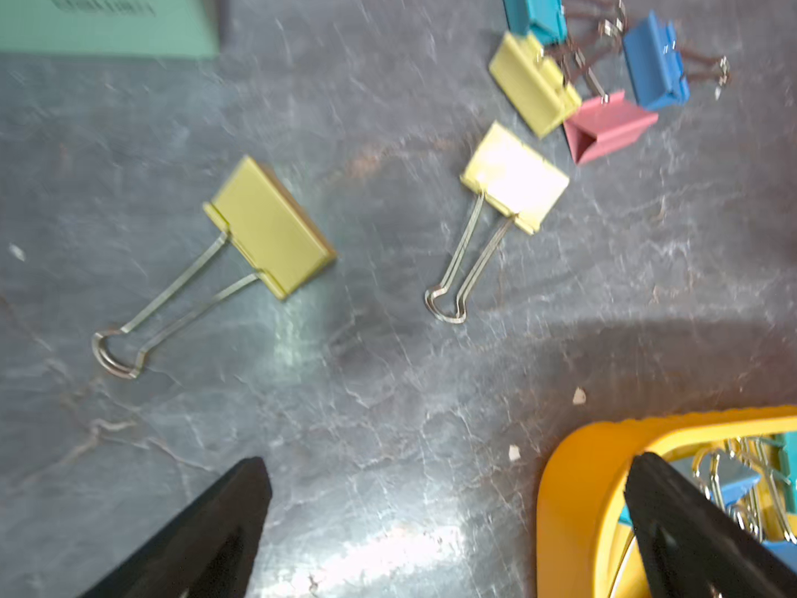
Query: If the pink clip seen at column 610, row 124 slides left in the image, does the sideways gap between it and the yellow binder clip seen at column 253, row 210 get smaller?
[A] no
[B] yes
Result: [B] yes
Query: Which way should the wrist shift in the image, right or left, to go from hovering above the yellow binder clip seen at column 253, row 210 to hovering above the pink clip seen at column 610, row 124?
[A] left
[B] right
Result: [B] right
